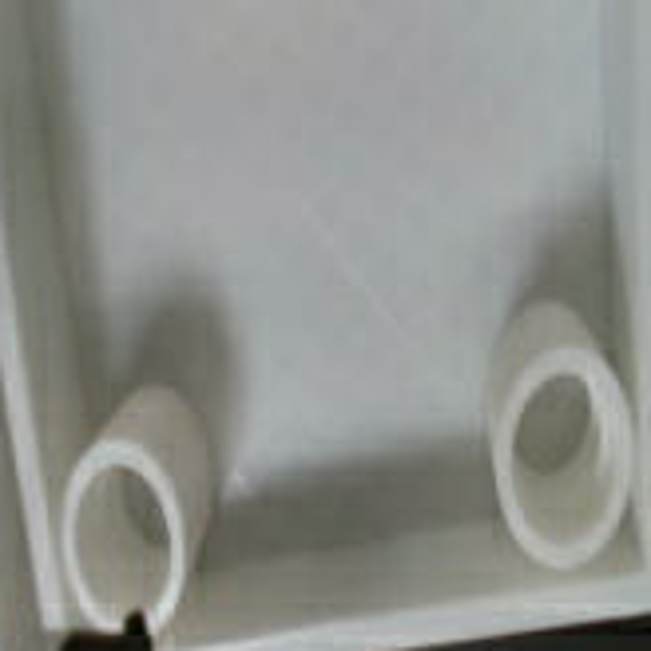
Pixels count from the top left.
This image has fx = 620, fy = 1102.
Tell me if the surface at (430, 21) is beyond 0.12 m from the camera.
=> Yep.
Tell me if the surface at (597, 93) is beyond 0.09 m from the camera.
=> Yep.
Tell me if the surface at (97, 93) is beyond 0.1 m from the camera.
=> Yep.
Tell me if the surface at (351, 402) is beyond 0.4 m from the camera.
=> Nope.
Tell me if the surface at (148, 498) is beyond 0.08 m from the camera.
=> Yep.
